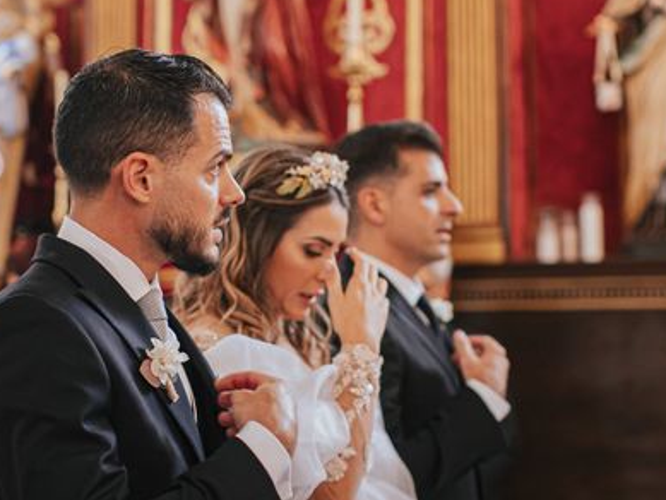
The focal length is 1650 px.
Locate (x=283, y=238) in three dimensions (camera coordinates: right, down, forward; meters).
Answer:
(-0.09, -0.02, 2.95)

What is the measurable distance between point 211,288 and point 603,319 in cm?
415

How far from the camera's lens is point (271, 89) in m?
7.37

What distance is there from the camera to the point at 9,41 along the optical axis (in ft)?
25.6

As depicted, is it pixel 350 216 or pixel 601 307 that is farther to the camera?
pixel 601 307

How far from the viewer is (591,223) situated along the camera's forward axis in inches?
288

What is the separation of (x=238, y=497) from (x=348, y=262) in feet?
5.07

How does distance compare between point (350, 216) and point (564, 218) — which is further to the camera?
point (564, 218)

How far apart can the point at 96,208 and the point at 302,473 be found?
44 centimetres

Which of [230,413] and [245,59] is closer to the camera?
[230,413]

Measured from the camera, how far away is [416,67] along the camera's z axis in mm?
7351

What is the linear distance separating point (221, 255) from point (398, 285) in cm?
71

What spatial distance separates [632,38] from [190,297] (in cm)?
476

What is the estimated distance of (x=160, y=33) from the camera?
7545 millimetres

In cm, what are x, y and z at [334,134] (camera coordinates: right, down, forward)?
(1, -53, 758)

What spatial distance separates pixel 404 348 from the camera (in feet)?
11.1

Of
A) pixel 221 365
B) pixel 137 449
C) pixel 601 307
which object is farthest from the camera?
pixel 601 307

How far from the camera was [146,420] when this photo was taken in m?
2.04

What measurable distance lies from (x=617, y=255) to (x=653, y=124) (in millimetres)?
694

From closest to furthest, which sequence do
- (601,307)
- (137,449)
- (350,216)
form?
(137,449) → (350,216) → (601,307)

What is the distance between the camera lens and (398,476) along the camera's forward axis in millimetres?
3155

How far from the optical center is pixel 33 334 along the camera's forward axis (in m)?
1.98

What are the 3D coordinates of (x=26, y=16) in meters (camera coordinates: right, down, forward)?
(-1.47, -1.12, 7.93)
